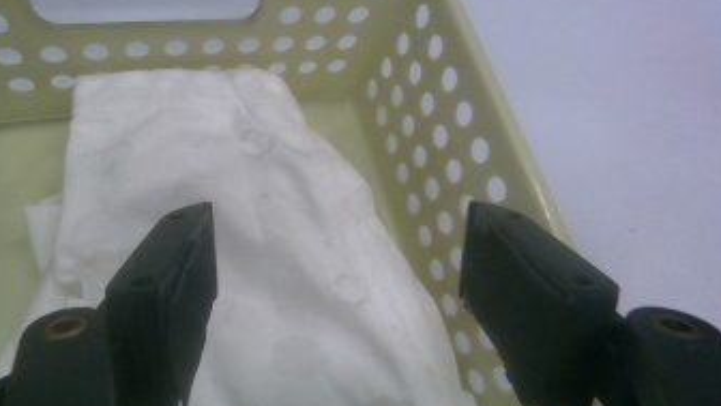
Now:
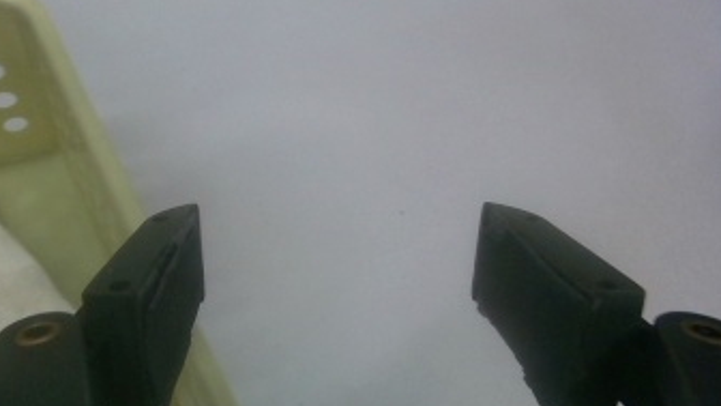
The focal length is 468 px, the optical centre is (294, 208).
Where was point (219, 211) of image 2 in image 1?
hidden
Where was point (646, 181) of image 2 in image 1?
out of view
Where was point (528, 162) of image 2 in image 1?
out of view
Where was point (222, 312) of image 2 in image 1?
hidden
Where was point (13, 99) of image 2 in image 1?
[352, 44]
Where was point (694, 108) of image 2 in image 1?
out of view
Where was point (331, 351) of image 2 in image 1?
hidden
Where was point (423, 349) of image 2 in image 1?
hidden
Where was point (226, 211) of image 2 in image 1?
hidden
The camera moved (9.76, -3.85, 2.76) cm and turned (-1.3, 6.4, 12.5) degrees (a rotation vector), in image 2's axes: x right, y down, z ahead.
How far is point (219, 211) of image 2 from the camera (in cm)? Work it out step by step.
Match in image 1: hidden, so can't triangulate
Depth ≈ 23.0 cm
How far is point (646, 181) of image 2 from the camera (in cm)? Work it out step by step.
Match in image 1: out of view, so can't triangulate
Depth ≈ 32.2 cm
